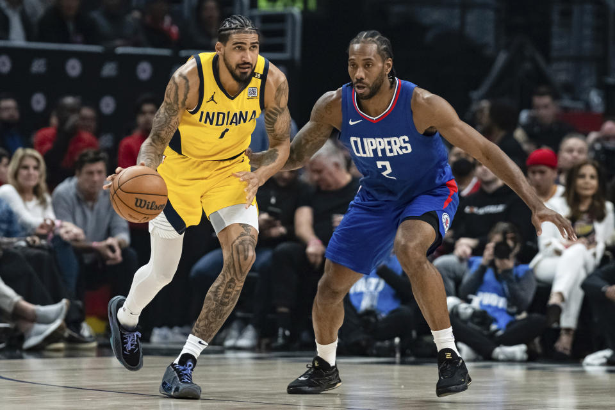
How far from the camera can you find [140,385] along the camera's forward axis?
1115cm

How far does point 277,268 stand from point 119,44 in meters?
5.64

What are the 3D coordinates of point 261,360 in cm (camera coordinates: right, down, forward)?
(-35, 120, 1519)

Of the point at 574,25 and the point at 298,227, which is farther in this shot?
the point at 574,25

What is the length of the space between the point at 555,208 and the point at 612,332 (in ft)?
6.30

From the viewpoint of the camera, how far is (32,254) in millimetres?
16766

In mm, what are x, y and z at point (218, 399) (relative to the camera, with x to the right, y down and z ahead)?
(-445, 968, 9859)

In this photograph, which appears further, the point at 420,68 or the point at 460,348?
the point at 420,68

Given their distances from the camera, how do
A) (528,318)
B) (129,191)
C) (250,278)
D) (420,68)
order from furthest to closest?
(420,68) → (250,278) → (528,318) → (129,191)

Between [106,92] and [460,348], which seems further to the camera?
[106,92]

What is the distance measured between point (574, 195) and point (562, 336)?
4.17 feet

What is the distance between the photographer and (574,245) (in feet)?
53.6

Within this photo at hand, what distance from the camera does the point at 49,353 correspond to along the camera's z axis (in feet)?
51.1

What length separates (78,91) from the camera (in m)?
21.1

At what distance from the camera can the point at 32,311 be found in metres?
16.1

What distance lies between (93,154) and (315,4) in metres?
12.0

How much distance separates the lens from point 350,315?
16.8 meters

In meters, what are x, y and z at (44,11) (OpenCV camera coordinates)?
(-2.96, -2.18, 22.30)

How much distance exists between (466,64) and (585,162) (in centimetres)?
1293

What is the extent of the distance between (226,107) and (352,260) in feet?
3.55

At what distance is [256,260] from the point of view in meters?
18.0

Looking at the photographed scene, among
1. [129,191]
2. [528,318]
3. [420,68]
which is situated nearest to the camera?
[129,191]

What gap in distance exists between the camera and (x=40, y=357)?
14.8 meters
